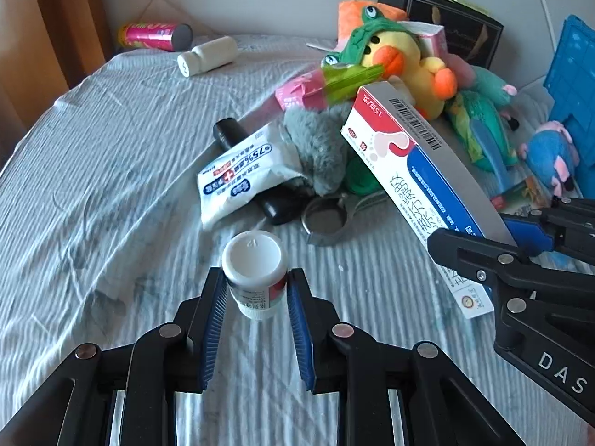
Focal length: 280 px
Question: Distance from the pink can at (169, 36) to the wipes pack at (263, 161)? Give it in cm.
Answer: 45.0

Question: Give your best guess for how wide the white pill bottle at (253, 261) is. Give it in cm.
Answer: 2.5

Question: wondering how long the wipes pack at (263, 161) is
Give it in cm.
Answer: 10.4

